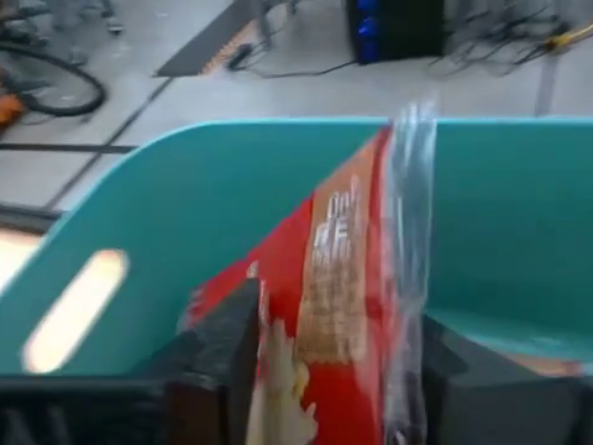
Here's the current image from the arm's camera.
In camera coordinates, the red popcorn bag at 340,297 has a depth of 7.7 centimetres.
Depth comparison of point 182,343 and point 476,284: the farther is point 476,284.
Weighing point 218,106 against point 339,257 for camera distance, the nearer is point 339,257.
The estimated distance from the red popcorn bag at 340,297 to point 182,343 is 3.0 centimetres.
